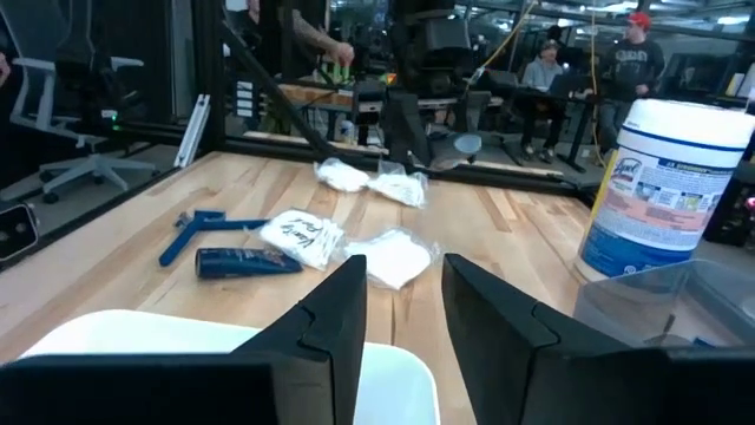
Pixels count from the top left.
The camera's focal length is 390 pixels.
The white lumpy packet at (304,235) lies at roughly 43.4 cm from the camera.
The left/right gap between the gripper fingers and the white lumpy packet at (304,235) measures 9.0 cm left.
